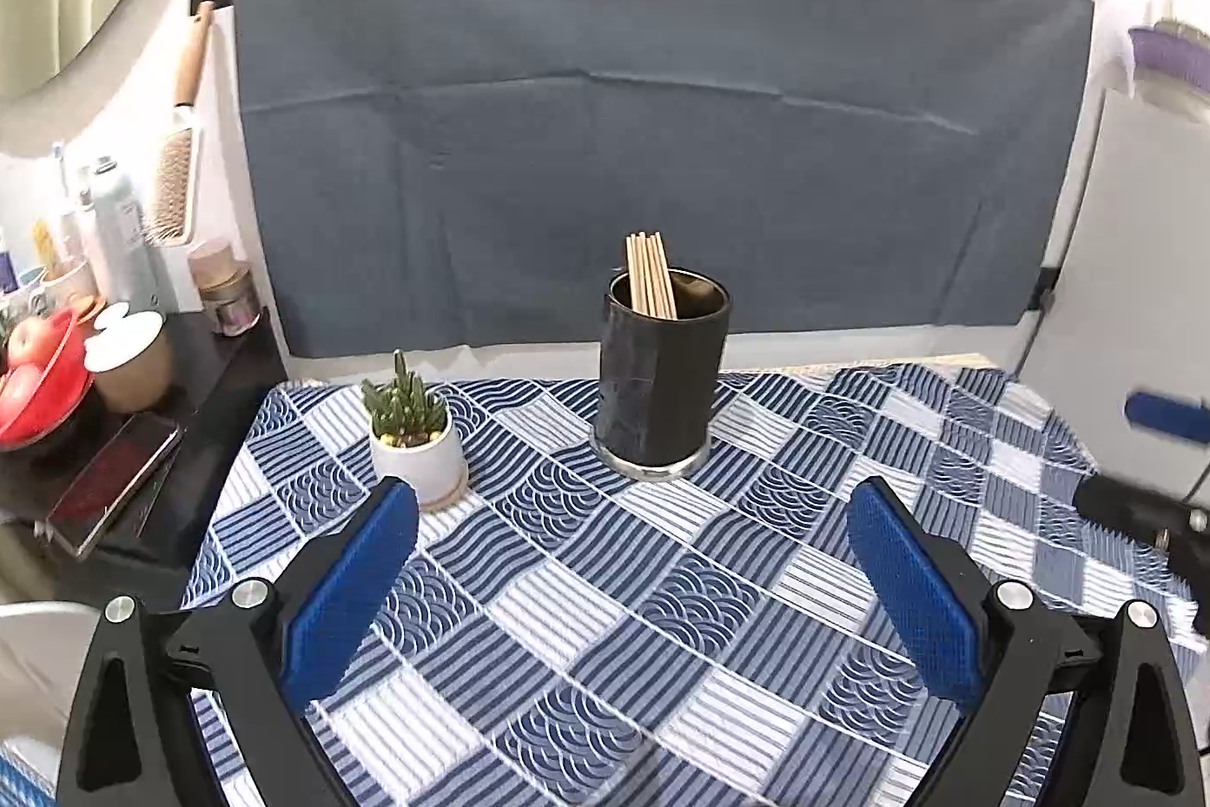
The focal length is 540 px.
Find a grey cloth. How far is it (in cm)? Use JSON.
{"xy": [631, 97], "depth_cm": 50.4}
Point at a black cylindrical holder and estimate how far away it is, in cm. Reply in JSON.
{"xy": [659, 375], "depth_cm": 42.7}
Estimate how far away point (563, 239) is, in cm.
57.4
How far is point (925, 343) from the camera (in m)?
0.77
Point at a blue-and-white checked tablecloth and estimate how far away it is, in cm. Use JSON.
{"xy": [675, 618], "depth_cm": 35.2}
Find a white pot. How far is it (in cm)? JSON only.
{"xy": [412, 436], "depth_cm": 39.6}
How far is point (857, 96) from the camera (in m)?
0.54
